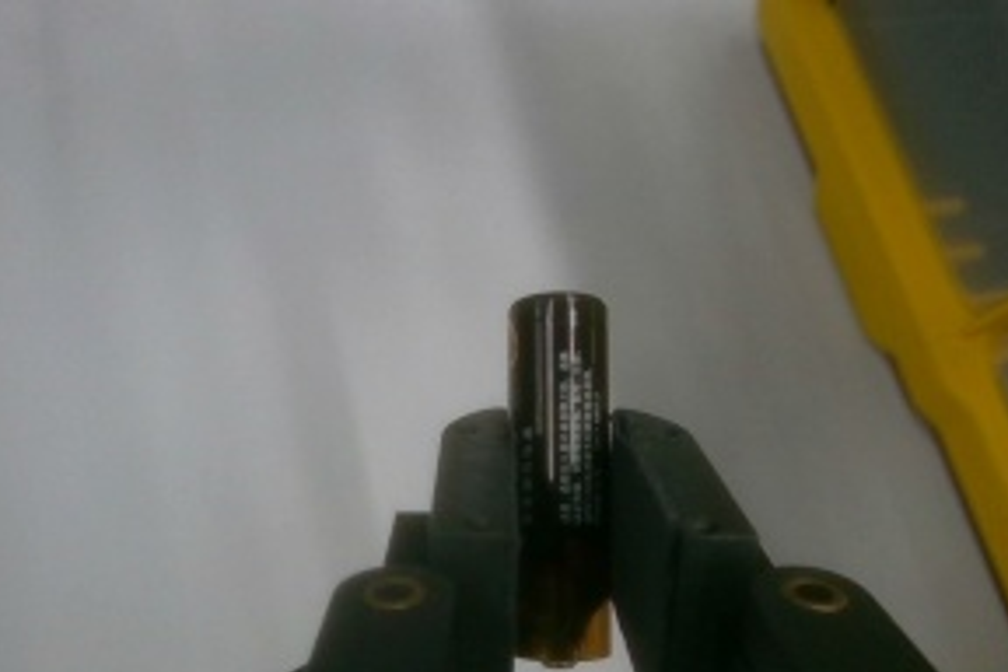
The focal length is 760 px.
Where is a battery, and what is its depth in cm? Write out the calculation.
Pixel: (558, 460)
Opposite edges: (560, 295), (560, 663)
Apparent size = 663 - 295 = 368 px
True size ≈ 4.4 cm
Depth = focal length · true size / apparent size = 760 · 4.4 / 368 = 9.1 cm
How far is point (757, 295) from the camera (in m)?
0.231
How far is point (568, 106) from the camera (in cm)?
24.1
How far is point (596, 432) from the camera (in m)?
0.092
